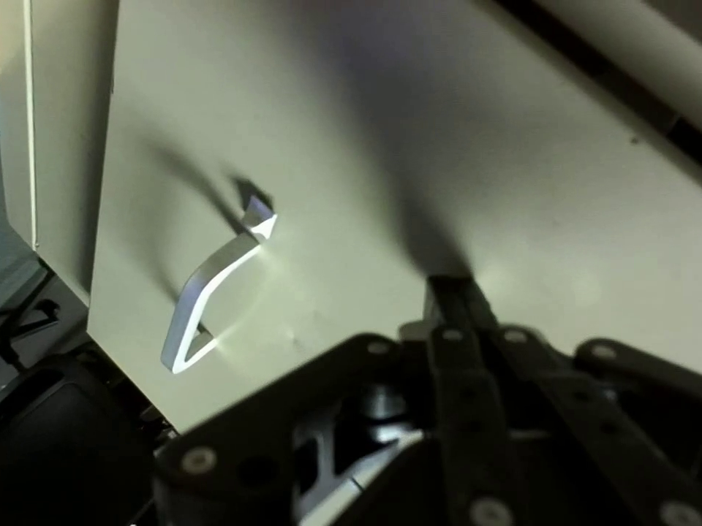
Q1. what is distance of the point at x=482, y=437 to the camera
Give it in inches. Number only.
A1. 3.4

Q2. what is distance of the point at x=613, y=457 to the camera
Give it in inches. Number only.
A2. 3.2

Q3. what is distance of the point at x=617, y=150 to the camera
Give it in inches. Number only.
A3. 5.2

